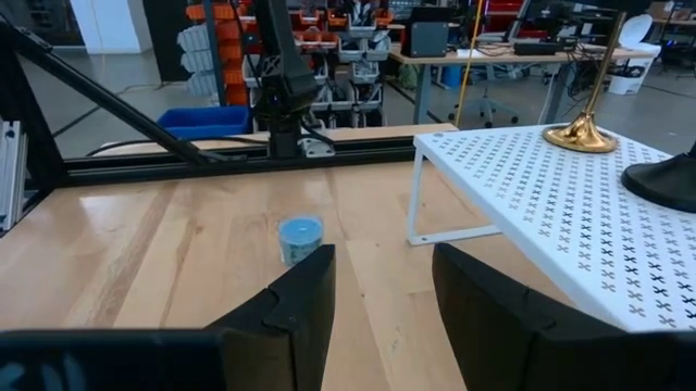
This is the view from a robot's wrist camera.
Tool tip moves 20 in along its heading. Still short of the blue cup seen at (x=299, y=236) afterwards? no
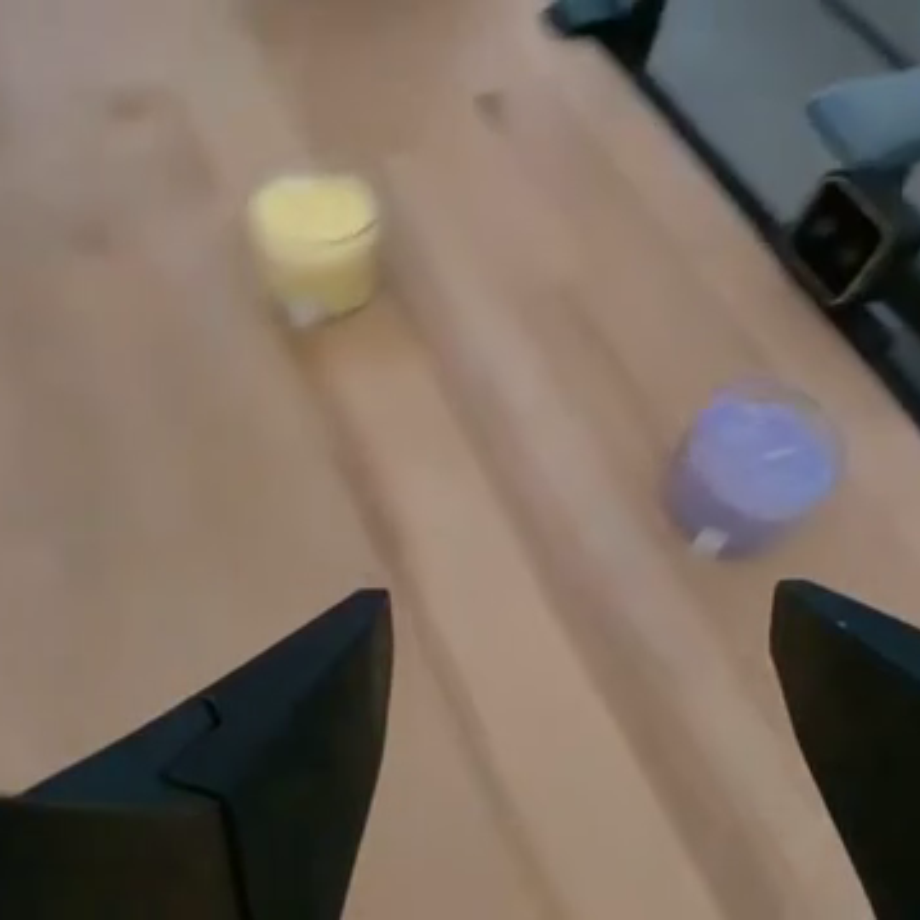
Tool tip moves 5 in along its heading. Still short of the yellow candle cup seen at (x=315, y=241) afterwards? yes
